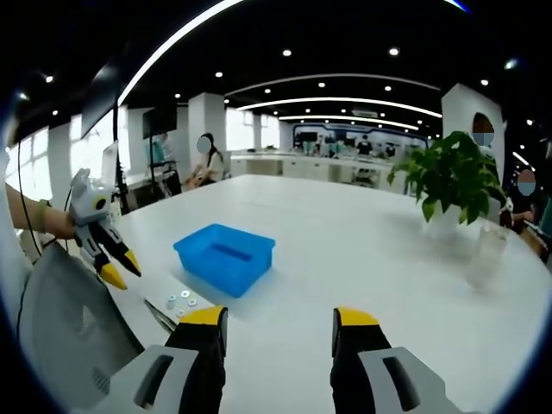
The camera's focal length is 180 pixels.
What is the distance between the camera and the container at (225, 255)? 37.5 centimetres
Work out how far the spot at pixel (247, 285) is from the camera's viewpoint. 28.0 centimetres
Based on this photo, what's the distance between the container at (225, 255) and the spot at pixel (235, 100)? 552.9 centimetres
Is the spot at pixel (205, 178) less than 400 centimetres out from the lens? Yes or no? yes
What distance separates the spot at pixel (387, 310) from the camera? 22.6 centimetres
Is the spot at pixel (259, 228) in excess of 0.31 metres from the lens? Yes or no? yes
